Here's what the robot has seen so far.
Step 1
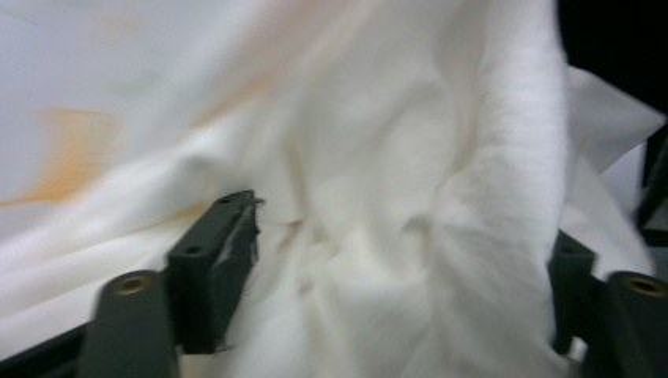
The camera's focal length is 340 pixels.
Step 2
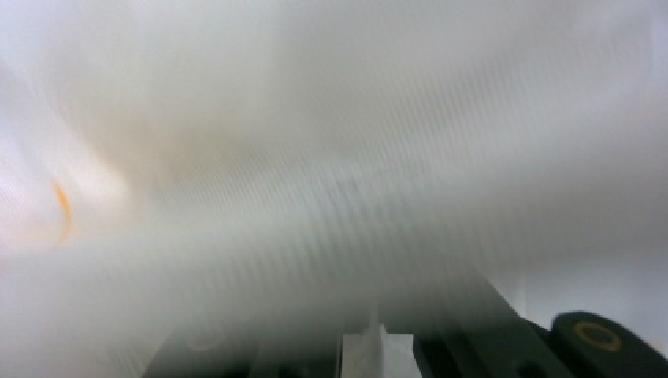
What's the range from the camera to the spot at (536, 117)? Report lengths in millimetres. 171
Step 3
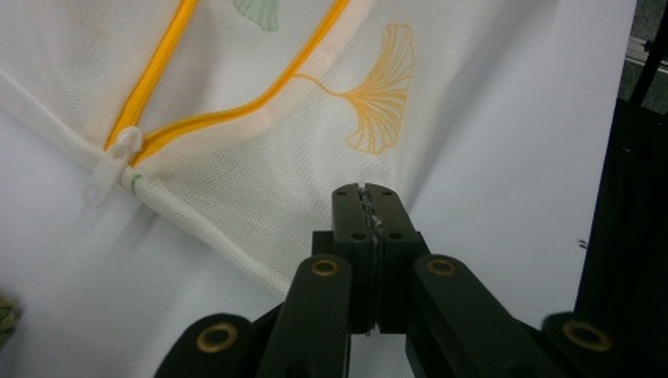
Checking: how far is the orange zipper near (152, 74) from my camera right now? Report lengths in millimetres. 124
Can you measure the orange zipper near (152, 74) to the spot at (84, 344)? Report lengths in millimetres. 93
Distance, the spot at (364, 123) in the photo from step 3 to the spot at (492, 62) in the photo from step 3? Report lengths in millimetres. 66
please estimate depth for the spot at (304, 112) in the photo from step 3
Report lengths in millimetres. 128
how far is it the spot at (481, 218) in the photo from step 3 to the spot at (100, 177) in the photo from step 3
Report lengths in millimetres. 127
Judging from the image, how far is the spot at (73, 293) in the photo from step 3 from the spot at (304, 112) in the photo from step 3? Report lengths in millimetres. 100
